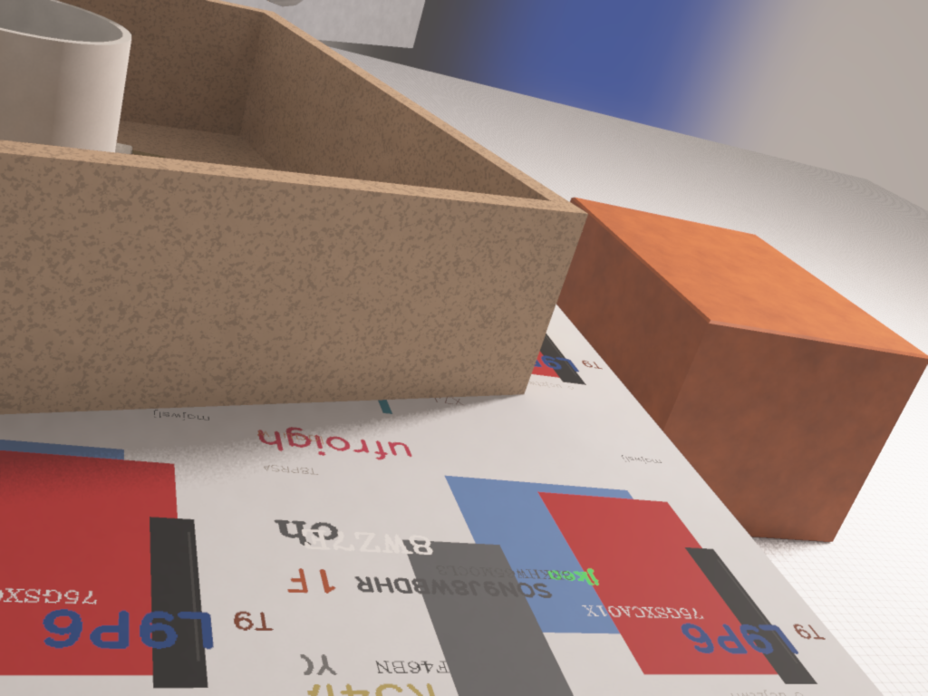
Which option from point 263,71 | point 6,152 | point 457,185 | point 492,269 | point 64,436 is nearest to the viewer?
point 6,152

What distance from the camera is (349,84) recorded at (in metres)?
0.471

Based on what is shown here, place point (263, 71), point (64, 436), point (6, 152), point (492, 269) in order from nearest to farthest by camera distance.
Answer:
point (6, 152)
point (64, 436)
point (492, 269)
point (263, 71)

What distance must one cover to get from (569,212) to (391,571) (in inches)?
5.82

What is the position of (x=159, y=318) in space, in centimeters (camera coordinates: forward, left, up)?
(28.2, 8.7, 0.8)

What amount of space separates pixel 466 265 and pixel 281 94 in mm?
249

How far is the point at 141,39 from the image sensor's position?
52.4 centimetres

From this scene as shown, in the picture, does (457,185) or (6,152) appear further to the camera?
(457,185)

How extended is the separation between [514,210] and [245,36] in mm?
291

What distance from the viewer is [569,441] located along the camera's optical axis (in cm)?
35.5

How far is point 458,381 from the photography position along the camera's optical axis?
358mm

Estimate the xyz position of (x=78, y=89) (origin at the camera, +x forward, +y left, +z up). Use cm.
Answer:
(33.3, 13.0, 8.8)

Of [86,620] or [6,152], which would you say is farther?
[6,152]

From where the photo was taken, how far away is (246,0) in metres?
4.494

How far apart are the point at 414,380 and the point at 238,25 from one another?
29.7 centimetres

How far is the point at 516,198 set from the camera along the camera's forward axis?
340 millimetres

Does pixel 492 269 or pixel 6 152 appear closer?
pixel 6 152

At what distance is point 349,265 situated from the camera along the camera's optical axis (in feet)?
1.009

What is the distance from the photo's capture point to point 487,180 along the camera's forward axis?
382mm

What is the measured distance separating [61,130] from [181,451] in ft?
0.428

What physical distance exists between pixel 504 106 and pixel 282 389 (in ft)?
15.261

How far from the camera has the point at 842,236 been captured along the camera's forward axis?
14.137 ft

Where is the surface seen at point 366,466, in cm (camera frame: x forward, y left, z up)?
(30.1, 3.0, -3.6)
